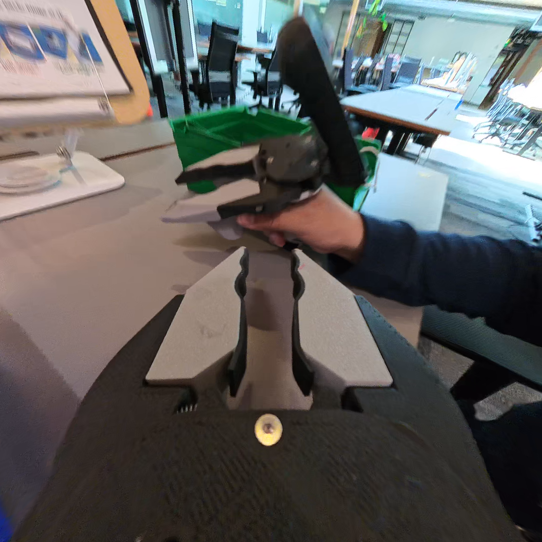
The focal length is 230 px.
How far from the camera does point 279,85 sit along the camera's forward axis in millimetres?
3559

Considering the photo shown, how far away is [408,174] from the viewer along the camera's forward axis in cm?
60.7

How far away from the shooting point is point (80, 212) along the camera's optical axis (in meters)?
0.316

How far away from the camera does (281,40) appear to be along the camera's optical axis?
0.130m

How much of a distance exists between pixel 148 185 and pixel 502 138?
686.9 centimetres

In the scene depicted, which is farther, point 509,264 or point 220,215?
point 509,264

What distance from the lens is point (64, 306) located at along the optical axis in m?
0.217

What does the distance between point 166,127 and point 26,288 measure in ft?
1.830

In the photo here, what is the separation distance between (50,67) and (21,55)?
21 mm

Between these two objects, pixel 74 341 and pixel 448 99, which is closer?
pixel 74 341

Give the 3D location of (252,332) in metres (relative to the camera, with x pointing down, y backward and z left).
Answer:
(0.061, -0.226, 0.018)

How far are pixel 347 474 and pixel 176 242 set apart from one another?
0.994 feet

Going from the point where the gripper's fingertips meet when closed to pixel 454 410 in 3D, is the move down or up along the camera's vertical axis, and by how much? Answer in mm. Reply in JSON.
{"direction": "down", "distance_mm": 50}

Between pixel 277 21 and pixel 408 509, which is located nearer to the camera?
pixel 408 509

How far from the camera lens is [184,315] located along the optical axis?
0.084 metres

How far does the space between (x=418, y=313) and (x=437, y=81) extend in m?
6.402

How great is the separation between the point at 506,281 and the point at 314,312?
29.6 centimetres

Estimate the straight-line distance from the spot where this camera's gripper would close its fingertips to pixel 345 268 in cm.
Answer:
16.2

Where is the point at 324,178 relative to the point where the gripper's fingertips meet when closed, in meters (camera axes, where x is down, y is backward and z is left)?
(-0.064, -0.043, -0.046)

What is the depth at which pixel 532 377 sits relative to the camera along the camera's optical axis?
0.307 metres

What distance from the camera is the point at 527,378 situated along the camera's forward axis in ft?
1.005

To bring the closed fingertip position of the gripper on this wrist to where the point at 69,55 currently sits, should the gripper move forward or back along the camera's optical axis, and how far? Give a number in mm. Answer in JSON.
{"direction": "forward", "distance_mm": 106}

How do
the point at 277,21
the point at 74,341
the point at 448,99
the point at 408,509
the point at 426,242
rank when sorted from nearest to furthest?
1. the point at 408,509
2. the point at 74,341
3. the point at 426,242
4. the point at 448,99
5. the point at 277,21

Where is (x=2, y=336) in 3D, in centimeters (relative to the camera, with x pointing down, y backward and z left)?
(5.5, -19.1, 22.6)

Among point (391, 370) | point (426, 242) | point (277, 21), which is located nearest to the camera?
point (391, 370)

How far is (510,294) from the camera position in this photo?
25.6 centimetres

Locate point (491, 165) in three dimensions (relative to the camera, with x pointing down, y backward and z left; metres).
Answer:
(-1.716, -3.692, -3.577)
